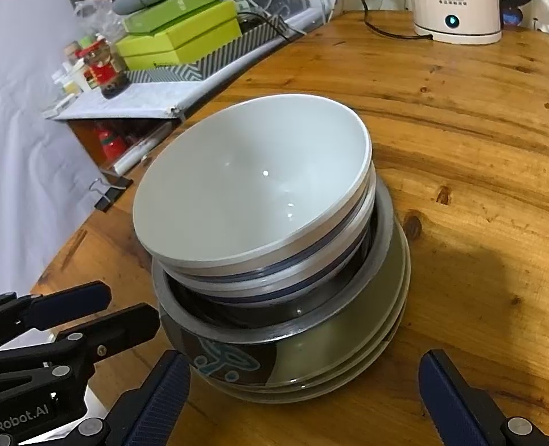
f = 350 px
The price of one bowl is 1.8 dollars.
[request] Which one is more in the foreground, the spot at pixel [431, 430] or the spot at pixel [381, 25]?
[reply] spot at pixel [431, 430]
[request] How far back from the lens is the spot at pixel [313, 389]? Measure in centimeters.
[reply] 15.5
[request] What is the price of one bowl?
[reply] 1.8 dollars
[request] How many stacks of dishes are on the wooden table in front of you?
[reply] One stack
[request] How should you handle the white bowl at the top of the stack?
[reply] Grip it gently by the rim and lift it straight up slowly so the dishes below don't shift.
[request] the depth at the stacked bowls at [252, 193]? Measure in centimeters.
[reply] 19.5
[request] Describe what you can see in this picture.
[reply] A stack of bowls and a metal bowl sits on top of some plates on a wooden table, with black gripper fingers in the foreground and green boxes on a shelf in the background.
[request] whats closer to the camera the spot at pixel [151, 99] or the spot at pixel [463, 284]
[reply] spot at pixel [463, 284]
